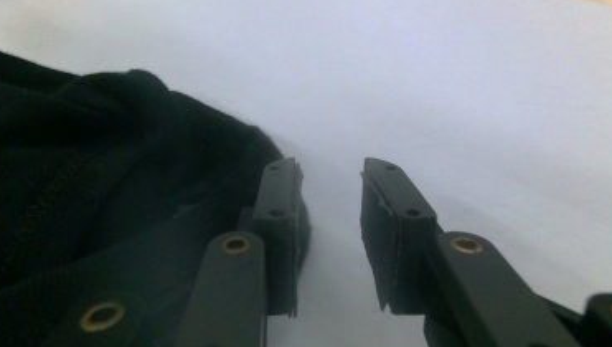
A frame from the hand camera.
**Can you tell how far the surface at x=48, y=27 is from the camera? Reply in plain English.**
About 24.1cm.

**Which is farther away in this picture, the black cloth at x=73, y=215 or the white table at x=484, y=73? Reply in plain English.**
Probably the white table.

**Estimate how far from the lens the surface at x=223, y=30 is. Reply in plain English.**
Its depth is about 22.4cm.

